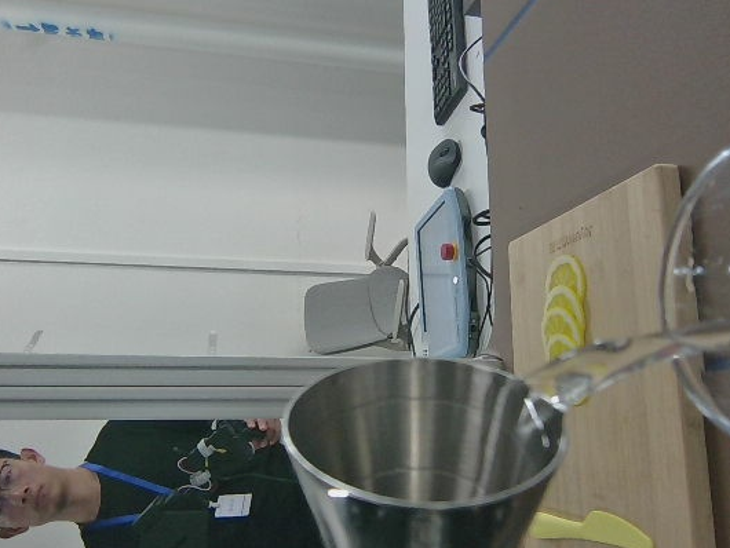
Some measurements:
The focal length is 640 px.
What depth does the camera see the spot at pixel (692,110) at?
43.1 cm
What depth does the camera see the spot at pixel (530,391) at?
19.6 cm
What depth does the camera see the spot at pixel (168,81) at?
269.8 cm
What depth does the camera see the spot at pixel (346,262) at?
272.3 cm
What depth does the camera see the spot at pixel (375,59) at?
255.7 cm
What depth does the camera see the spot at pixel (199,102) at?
271.2 cm
